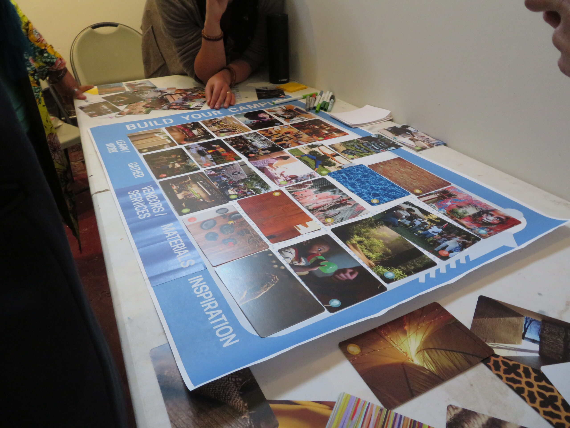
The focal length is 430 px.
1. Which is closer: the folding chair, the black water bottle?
The black water bottle.
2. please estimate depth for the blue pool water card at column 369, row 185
About 86.7 cm.
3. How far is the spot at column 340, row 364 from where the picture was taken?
About 55.5 cm.
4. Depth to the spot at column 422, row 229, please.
About 74.1 cm.
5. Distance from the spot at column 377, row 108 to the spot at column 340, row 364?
About 83.5 cm.
